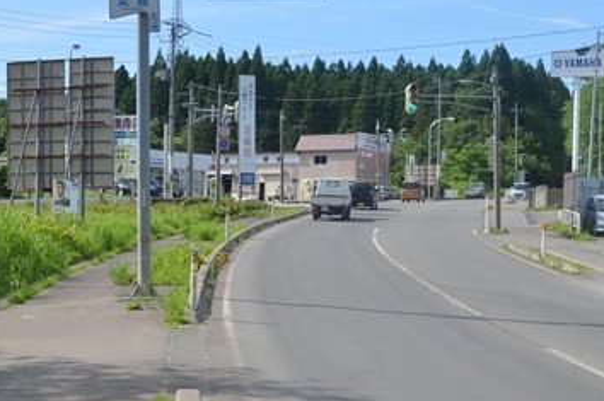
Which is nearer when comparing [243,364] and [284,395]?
[284,395]

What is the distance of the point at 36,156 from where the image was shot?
30.4 meters

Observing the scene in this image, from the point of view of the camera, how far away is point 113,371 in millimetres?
12147

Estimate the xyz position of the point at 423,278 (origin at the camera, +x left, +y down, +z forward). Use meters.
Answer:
(-2.94, 1.89, 25.49)

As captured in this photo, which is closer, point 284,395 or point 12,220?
point 284,395

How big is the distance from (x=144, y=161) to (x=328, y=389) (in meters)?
8.64

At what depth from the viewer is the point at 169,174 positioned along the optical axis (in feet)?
217

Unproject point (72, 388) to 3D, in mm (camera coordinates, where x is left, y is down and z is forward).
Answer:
(2365, 1940, 11064)

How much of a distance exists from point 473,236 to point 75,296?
85.4 ft

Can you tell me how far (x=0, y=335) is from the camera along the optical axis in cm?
1496

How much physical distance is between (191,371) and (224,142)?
188 ft

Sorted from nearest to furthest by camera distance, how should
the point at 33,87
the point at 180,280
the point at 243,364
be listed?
1. the point at 243,364
2. the point at 180,280
3. the point at 33,87

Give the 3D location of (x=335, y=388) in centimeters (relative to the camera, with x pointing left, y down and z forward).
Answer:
(-36, 202, 1136)

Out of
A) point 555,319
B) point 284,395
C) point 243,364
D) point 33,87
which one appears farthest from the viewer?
point 33,87

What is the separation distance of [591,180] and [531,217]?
8.33 m

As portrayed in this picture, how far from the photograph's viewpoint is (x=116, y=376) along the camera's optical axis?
11.8 metres

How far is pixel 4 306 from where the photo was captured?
60.2 feet

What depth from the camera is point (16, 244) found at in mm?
22362

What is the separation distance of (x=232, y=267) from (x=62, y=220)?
486 cm

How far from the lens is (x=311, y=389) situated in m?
11.3

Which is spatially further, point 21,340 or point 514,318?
point 514,318

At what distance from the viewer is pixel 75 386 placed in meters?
11.2

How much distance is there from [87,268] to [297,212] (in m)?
36.7
